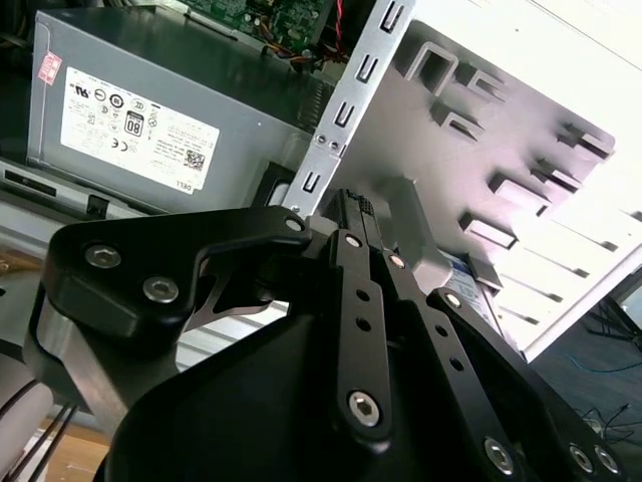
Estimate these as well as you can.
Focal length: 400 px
Comparing how far point x=330, y=81 and point x=110, y=387 are from the camera, the nearer is point x=110, y=387.
Between point x=253, y=423 and point x=110, y=369, the distance is 0.028 metres.
The range from the camera to point x=253, y=423 is 0.062 metres.
The range from the camera to point x=362, y=97 is 0.177 metres.
Of the two, point x=110, y=369 and point x=393, y=27, the one nearest the camera is point x=110, y=369.
The segment joining point x=362, y=97 and point x=110, y=387 has a length of 0.152 metres.
